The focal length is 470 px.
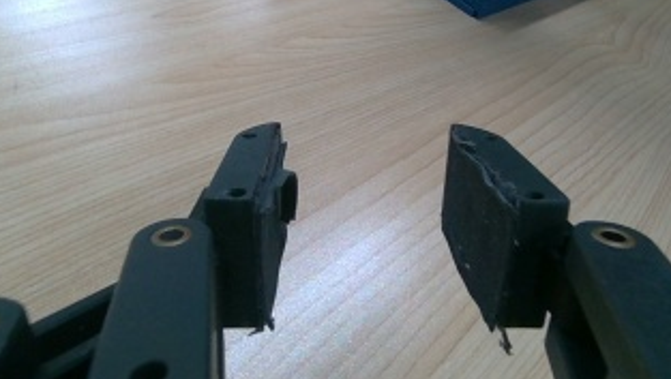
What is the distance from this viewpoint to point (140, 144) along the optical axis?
0.205 metres

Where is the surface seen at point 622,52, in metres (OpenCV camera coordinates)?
(0.219, -0.105, 0.348)

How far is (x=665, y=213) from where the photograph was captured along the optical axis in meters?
0.243

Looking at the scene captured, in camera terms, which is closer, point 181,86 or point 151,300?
point 151,300

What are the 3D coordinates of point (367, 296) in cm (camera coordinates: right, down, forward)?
(1.2, 4.1, 18.1)

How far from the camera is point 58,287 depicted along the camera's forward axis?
0.526 feet

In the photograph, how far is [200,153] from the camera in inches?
8.21

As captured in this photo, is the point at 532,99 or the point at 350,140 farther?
the point at 532,99

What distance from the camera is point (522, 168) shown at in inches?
3.41

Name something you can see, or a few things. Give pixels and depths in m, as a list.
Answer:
- tabletop (76,73): 0.225 m

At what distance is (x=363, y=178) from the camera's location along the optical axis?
218 millimetres

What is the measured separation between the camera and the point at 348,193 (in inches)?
8.29

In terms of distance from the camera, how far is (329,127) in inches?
9.23

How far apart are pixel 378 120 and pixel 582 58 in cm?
18.6

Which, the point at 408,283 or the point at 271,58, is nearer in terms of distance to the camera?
the point at 408,283

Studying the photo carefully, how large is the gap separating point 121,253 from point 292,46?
15.7 cm

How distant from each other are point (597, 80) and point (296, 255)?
0.255m

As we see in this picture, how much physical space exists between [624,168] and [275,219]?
0.798ft
